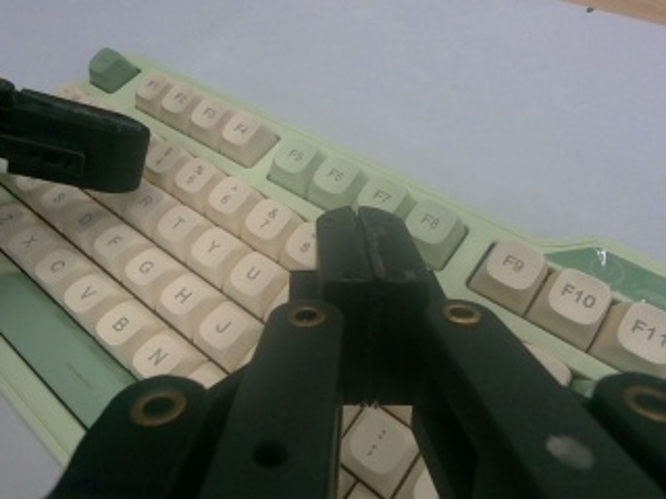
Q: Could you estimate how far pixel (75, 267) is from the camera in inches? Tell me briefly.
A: Roughly 6.1 inches from the viewpoint.
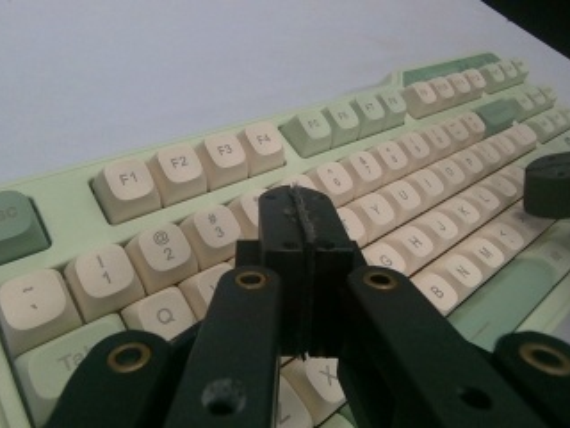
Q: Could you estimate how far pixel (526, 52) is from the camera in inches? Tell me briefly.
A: Roughly 17.1 inches from the viewpoint.
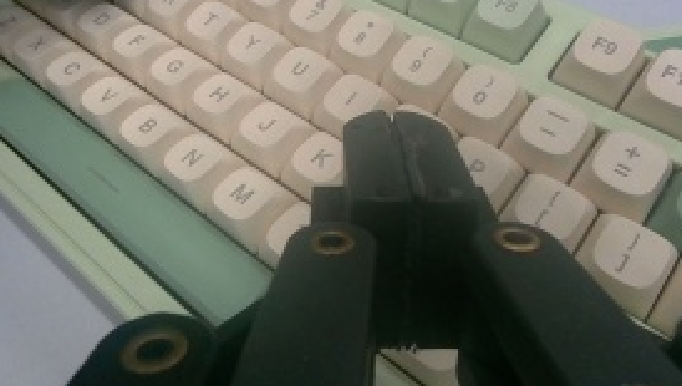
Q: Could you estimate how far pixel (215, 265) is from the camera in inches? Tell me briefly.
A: Roughly 5.1 inches from the viewpoint.
